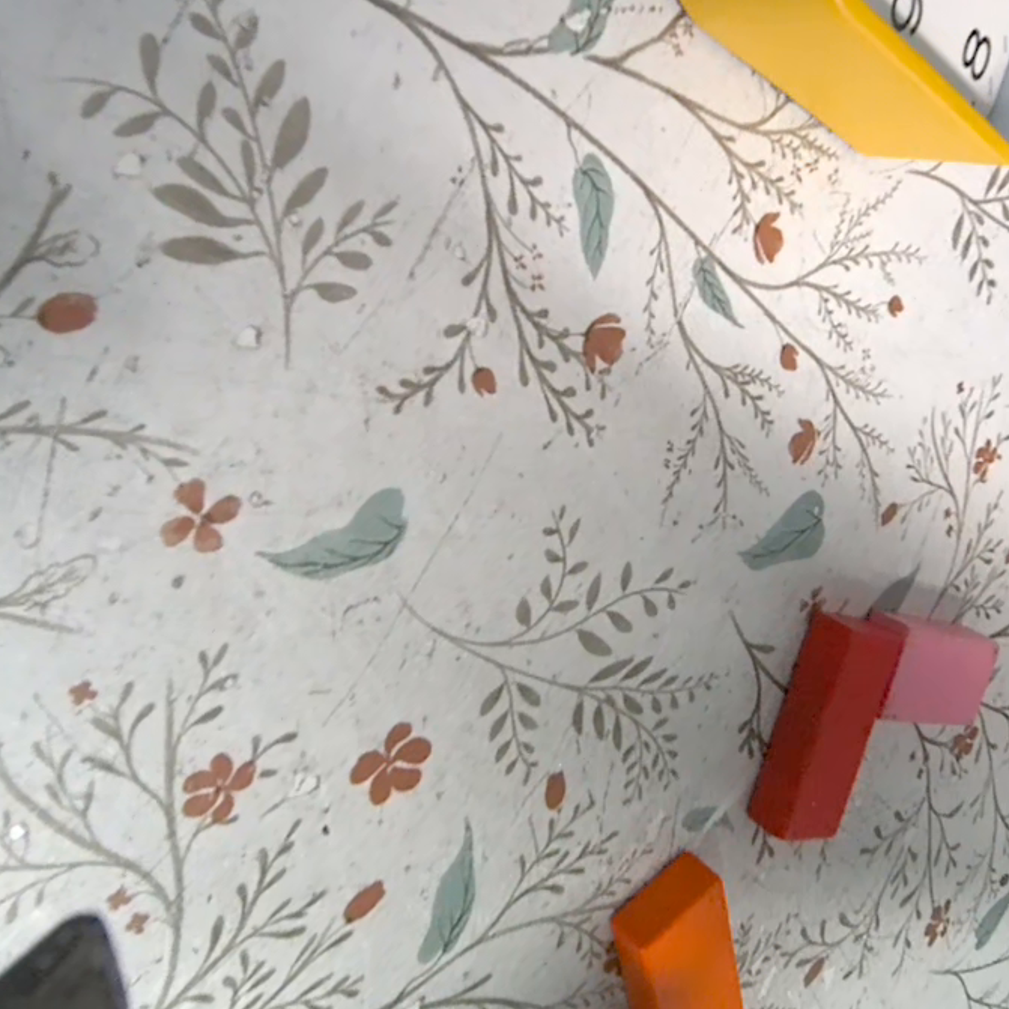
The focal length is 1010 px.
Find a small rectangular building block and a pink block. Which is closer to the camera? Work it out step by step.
Small rectangular building block: pixel (847, 659), depth ≈ 28.2 cm
Pink block: pixel (948, 659), depth ≈ 31.6 cm
Depths: 28.2 < 31.6
Answer: small rectangular building block
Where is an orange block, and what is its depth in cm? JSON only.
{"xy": [677, 922], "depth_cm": 26.2}
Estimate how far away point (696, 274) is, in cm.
23.2
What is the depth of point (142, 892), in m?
0.179
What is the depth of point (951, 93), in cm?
20.7
